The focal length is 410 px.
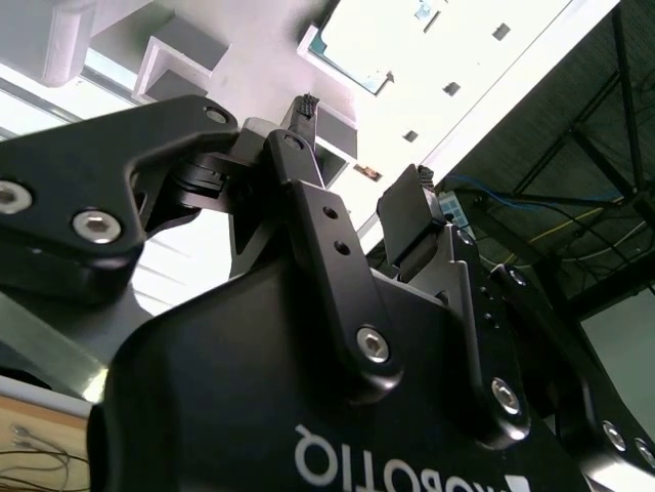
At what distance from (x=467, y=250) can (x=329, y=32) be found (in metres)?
0.159

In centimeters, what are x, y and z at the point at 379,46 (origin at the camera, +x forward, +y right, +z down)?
(22.6, 3.0, -11.1)

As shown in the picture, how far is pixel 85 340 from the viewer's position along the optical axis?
6.1 centimetres

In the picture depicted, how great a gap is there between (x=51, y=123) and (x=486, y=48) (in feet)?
0.982

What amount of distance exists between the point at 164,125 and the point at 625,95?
1140 mm

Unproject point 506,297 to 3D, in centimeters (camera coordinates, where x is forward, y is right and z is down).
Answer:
(11.7, 5.3, 1.5)

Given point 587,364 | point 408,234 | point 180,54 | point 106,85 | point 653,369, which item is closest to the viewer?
point 587,364

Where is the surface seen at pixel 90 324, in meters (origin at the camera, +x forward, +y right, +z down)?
(0.063, -0.037, 0.012)

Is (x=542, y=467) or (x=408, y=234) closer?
(x=542, y=467)

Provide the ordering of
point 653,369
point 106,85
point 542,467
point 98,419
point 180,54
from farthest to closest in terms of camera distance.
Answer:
1. point 653,369
2. point 106,85
3. point 180,54
4. point 542,467
5. point 98,419

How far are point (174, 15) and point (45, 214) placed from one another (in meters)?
0.214

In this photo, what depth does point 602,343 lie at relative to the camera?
113.5 centimetres

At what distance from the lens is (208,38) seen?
0.234 meters

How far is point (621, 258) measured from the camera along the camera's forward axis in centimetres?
143.5

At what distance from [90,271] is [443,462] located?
65 millimetres

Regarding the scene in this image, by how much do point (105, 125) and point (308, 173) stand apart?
0.048 metres

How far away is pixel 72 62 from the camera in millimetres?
116

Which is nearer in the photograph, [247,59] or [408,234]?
[408,234]

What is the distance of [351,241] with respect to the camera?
9.0cm

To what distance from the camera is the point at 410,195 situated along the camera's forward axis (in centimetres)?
15.2

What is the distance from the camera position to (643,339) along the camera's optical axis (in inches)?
41.75

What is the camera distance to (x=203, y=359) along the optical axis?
2.41 inches
